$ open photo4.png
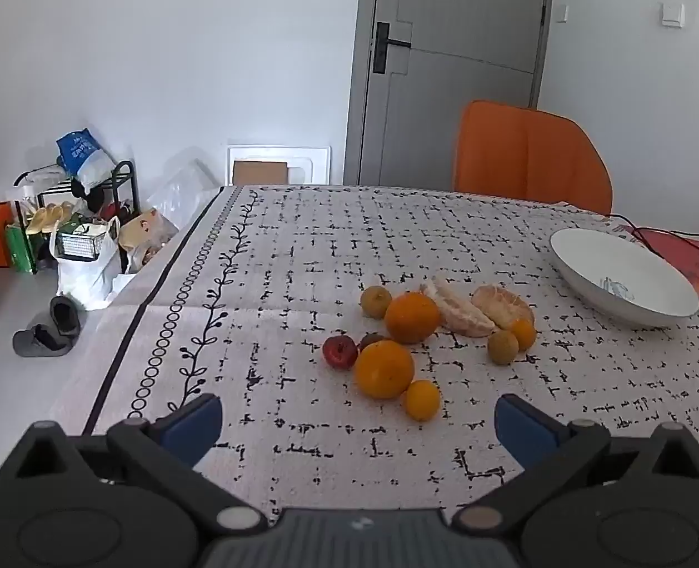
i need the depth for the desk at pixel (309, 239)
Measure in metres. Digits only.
0.47
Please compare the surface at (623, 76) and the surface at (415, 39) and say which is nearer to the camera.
surface at (623, 76)
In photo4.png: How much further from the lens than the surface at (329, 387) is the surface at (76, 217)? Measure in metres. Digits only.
1.26
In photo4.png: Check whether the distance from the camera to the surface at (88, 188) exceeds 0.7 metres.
Yes
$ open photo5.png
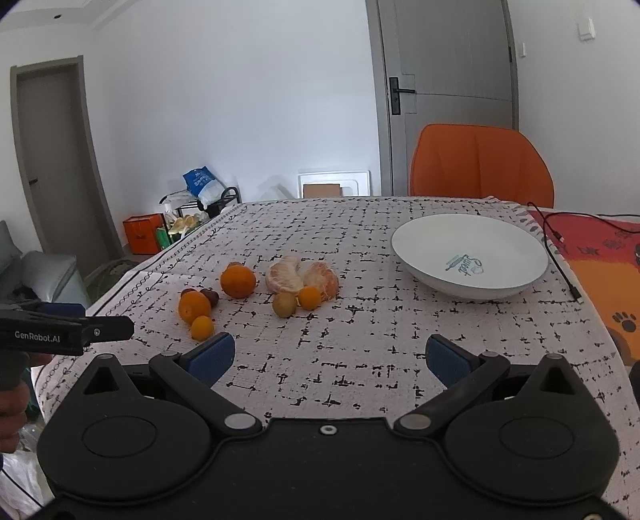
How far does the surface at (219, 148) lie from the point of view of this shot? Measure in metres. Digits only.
1.93
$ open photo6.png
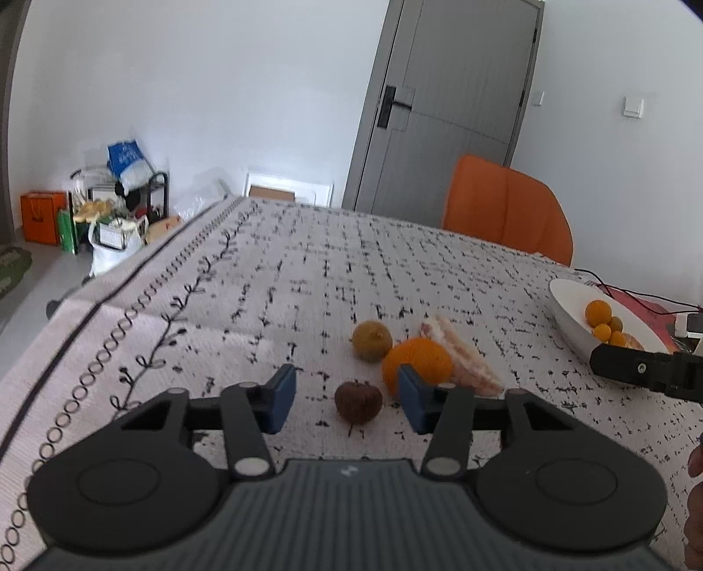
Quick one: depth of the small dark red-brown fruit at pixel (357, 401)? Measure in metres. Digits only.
0.16
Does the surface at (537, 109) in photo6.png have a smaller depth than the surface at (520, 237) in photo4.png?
No
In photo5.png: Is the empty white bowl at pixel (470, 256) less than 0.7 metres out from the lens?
Yes
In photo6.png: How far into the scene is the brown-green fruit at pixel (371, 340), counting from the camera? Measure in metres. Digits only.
0.21
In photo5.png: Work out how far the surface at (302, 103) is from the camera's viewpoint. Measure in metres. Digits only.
1.67
